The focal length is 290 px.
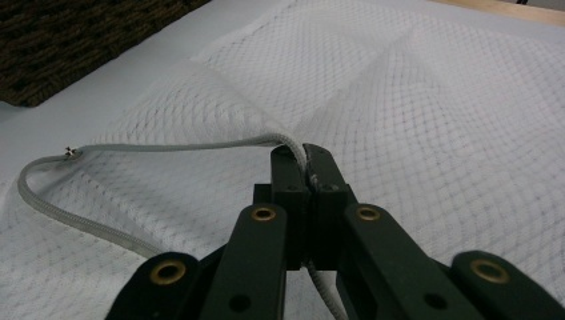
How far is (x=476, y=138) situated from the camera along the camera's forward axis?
0.583 ft

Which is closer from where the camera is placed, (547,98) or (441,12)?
(547,98)

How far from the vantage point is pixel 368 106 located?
7.94 inches

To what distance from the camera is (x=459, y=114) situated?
0.193 meters

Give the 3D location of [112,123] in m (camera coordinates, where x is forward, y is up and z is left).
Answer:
(0.203, 0.026, 0.119)

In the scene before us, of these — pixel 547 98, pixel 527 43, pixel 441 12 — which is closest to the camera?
pixel 547 98

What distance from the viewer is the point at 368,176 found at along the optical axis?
6.42 inches

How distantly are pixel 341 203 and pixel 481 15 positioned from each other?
0.310 meters

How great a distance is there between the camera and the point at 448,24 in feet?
0.885

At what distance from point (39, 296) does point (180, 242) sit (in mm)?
55

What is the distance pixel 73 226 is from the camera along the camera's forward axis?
0.143m

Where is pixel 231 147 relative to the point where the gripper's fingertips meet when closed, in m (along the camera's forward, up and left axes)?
(0.056, 0.016, 0.038)

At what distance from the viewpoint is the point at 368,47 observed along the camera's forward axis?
0.816ft

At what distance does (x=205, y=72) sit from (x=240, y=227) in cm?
18.8

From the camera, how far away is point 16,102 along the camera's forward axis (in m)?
0.212

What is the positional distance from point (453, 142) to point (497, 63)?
0.106 meters

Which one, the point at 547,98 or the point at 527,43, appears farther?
the point at 527,43

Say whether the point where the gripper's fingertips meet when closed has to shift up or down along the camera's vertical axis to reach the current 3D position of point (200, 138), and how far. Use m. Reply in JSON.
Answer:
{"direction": "up", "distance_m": 0.022}

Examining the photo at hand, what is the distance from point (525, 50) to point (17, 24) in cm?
38.1

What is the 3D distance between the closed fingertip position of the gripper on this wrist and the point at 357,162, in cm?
6.8

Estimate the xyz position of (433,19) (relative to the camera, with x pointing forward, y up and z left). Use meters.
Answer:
(0.277, 0.137, -0.147)

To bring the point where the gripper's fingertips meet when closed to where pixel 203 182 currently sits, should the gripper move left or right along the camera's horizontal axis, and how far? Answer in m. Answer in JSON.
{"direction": "left", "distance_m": 0.053}

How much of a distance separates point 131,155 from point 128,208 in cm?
4.0

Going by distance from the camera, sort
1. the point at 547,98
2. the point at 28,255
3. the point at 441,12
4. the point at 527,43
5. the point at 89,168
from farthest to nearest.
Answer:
1. the point at 441,12
2. the point at 527,43
3. the point at 547,98
4. the point at 89,168
5. the point at 28,255

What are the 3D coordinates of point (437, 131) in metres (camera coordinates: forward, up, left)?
(0.183, 0.019, -0.099)

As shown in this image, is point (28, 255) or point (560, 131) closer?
point (28, 255)

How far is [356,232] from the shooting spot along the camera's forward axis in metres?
0.068
